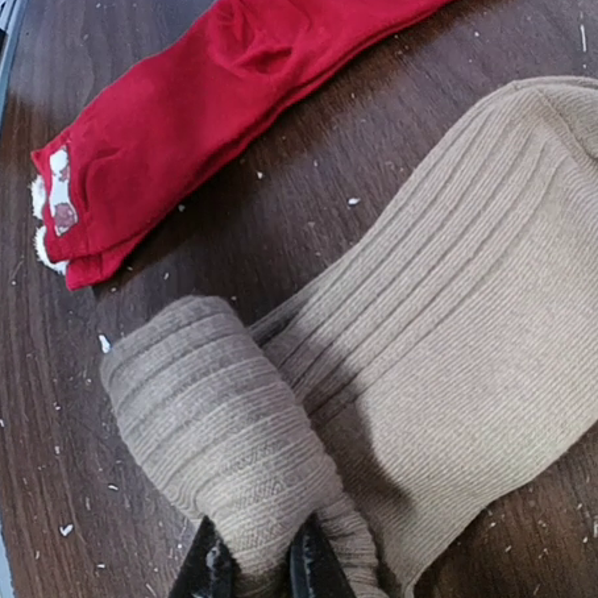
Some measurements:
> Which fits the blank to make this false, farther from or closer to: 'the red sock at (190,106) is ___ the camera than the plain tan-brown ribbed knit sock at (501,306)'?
Closer to.
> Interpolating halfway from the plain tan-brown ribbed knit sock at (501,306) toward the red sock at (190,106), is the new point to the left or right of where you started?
Left.
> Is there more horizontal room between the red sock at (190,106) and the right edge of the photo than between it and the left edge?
Yes.
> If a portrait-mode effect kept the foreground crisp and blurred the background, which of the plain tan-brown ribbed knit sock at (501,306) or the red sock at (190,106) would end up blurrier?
The red sock.
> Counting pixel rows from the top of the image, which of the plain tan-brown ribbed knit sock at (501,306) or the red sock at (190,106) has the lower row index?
The red sock.
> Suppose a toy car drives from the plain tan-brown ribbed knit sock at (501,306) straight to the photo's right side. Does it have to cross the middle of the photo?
No.
